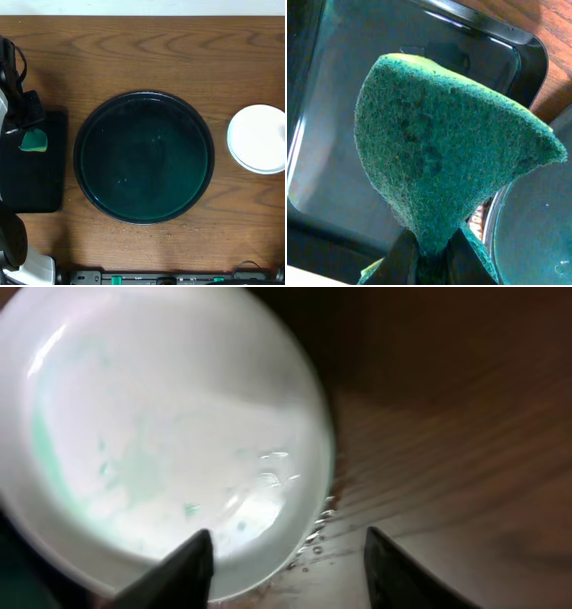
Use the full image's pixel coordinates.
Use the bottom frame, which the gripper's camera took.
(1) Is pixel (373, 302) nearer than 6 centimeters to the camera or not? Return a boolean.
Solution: False
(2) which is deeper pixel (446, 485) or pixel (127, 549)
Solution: Pixel (127, 549)
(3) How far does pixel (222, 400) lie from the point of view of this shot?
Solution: 15.6 centimeters
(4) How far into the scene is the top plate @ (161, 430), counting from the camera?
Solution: 16.6 centimeters
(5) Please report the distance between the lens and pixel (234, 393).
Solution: 15.4 centimeters
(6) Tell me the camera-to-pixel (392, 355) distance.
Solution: 14.5 centimeters
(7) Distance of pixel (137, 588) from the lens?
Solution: 6.4 centimeters
